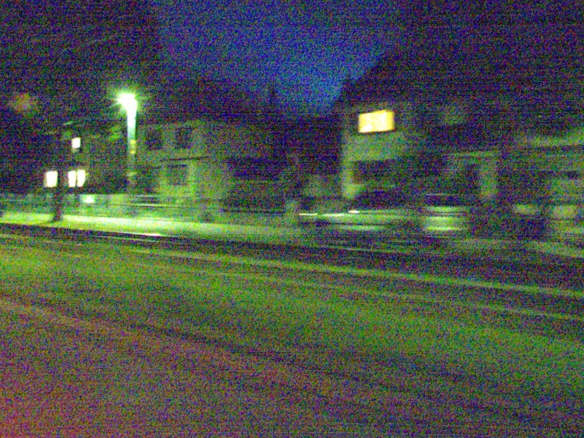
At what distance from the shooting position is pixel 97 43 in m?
25.5

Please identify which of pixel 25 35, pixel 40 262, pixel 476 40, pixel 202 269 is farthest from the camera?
pixel 25 35

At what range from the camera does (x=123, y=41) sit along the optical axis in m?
29.8

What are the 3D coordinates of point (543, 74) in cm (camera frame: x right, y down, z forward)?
(552, -310, 1420)

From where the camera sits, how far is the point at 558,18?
16.1m

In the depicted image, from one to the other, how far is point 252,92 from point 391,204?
56.7m

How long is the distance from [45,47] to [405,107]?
699 inches

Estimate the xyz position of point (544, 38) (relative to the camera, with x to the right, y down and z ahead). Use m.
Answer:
(6.34, -4.40, 16.17)

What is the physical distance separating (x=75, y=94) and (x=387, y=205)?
15.8 meters

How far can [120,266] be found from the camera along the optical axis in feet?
35.9

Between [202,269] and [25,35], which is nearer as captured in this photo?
[202,269]

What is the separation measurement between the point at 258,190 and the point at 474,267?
1807 centimetres

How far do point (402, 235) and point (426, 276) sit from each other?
5.51 m

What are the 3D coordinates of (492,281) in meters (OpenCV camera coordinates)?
(3.13, 0.93, 10.33)

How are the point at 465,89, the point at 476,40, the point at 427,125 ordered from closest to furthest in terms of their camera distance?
the point at 465,89 < the point at 476,40 < the point at 427,125

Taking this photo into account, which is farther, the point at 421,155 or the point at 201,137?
the point at 201,137

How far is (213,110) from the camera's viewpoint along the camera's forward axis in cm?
4665

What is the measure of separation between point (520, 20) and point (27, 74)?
72.8 ft

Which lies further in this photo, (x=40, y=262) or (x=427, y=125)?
(x=427, y=125)

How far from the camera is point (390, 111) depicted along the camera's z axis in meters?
33.8

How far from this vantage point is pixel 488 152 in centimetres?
3011

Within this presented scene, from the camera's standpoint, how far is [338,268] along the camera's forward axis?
34.4ft

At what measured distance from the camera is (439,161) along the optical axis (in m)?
29.1
